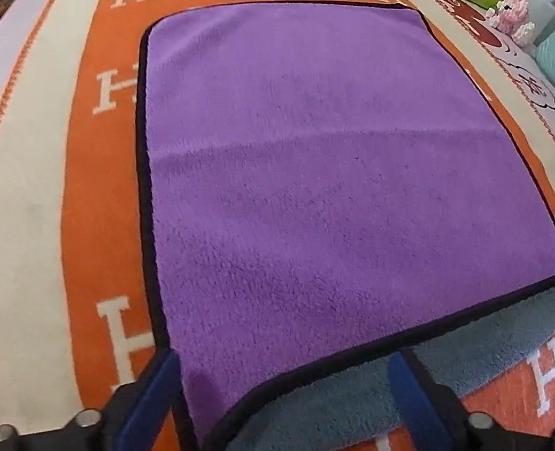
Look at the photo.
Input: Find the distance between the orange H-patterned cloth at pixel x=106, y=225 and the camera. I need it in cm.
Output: Roughly 15.4 cm from the viewpoint.
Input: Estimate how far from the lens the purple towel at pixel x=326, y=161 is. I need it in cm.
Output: About 18.3 cm.
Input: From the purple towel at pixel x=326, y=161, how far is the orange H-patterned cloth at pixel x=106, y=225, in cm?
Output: That's roughly 12.4 cm.
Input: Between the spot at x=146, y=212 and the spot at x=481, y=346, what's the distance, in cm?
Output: 18.5 cm or so.
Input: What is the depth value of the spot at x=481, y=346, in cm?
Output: 13.7 cm, roughly.
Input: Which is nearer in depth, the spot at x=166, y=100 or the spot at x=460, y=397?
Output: The closer one is the spot at x=460, y=397.
